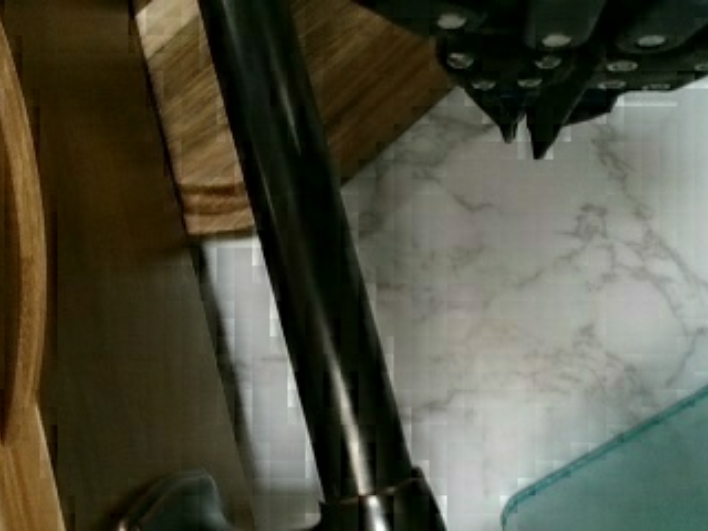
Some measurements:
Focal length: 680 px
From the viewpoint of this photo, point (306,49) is 0.230 m away.
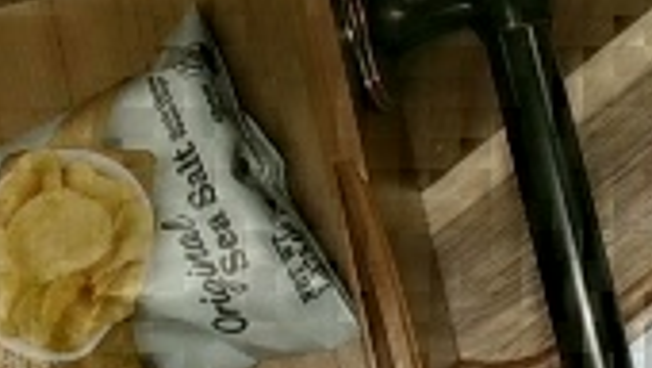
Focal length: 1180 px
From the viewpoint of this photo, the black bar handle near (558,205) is 0.357 m away.
